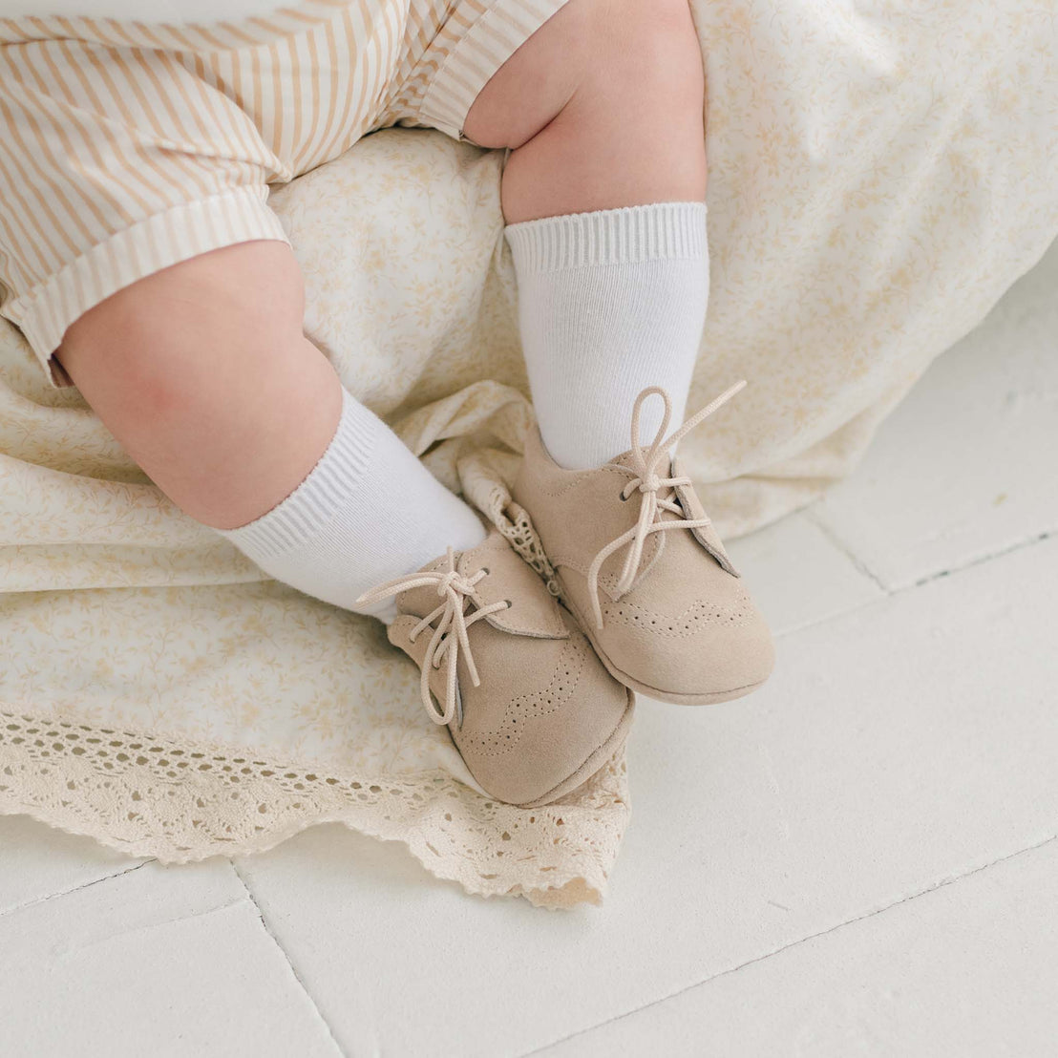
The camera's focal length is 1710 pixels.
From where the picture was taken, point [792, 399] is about 61 cm away.
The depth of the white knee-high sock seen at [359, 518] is 52 cm.
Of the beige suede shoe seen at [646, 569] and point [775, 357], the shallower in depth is the beige suede shoe seen at [646, 569].
